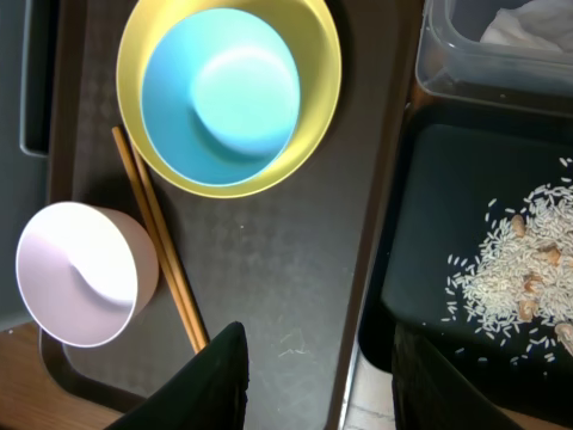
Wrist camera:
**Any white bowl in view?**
yes

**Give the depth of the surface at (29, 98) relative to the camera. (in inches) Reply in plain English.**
13.5 inches, roughly.

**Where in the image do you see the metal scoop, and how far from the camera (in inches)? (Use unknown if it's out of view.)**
unknown

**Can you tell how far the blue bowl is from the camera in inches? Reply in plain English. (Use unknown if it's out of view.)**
The depth is 12.4 inches.

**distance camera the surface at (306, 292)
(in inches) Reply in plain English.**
12.4 inches, roughly.

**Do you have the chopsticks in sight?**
yes

